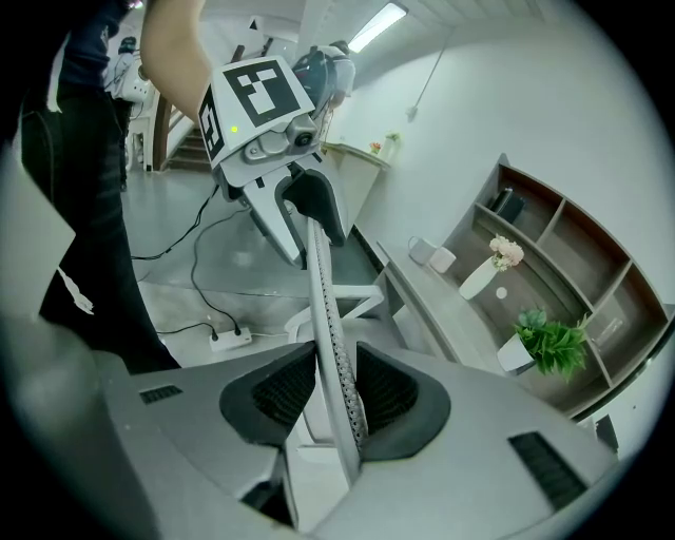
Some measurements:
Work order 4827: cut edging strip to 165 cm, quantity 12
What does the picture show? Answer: A fisheye view of two grippers holding a long, thin strip between them in a white-walled room, with a person in dark trousers on the left and a desk with shelves, flowers and a plant on the right.
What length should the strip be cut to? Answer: The strip should be cut to 165 cm.
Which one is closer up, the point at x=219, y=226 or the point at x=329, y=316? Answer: The point at x=329, y=316.
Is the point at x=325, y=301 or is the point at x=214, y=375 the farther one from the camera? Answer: The point at x=325, y=301, it's more distant.
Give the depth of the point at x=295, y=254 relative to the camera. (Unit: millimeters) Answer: About 149 mm.
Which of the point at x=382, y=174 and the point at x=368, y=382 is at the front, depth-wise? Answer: The point at x=368, y=382 is nearer.
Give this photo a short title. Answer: Two grippers holding a strip
